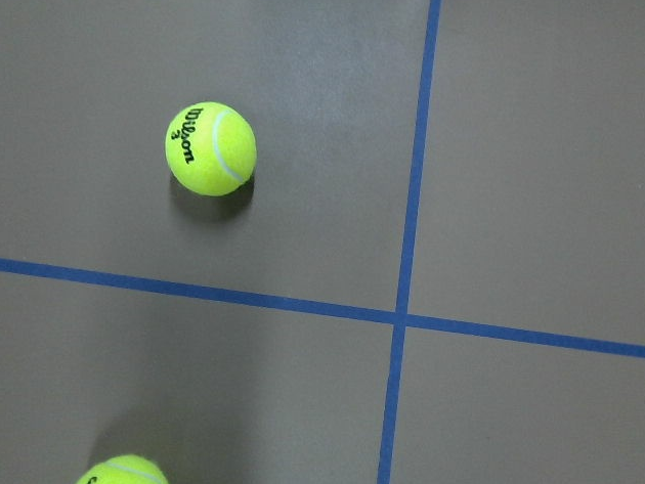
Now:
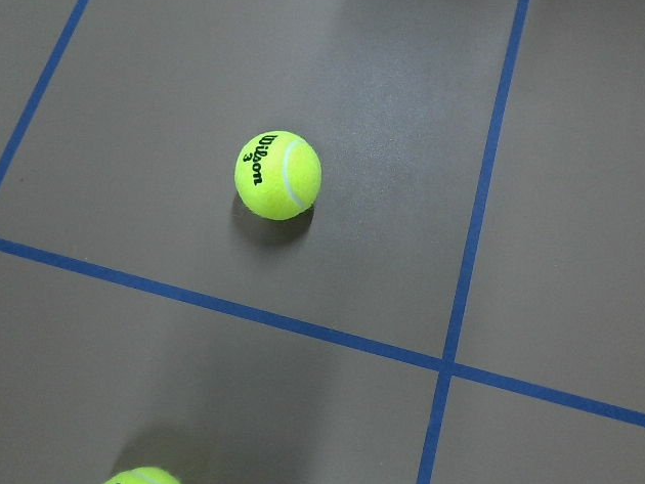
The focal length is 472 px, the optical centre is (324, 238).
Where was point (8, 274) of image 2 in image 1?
out of view
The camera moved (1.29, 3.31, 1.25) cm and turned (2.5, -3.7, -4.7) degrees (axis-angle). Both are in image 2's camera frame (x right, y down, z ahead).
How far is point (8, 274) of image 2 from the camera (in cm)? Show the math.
In image 1: out of view, so can't triangulate
Depth by eye ~ 38.4 cm
